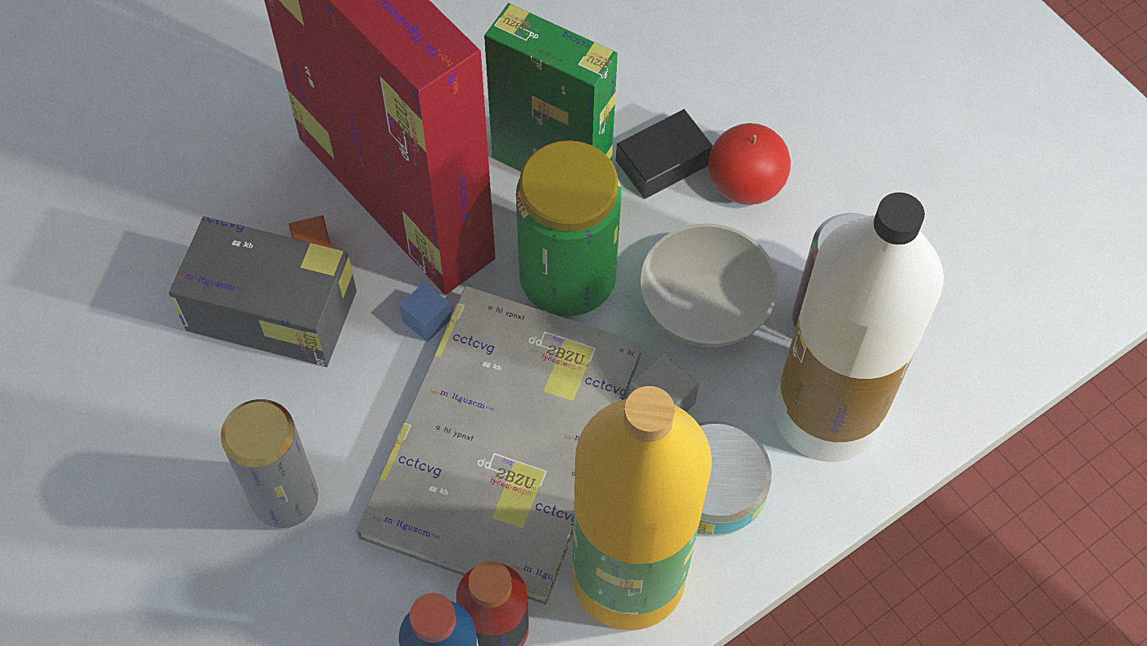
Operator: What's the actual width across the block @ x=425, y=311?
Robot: 0.04 m
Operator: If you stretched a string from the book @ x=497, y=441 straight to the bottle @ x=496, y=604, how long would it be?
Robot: 0.18 m
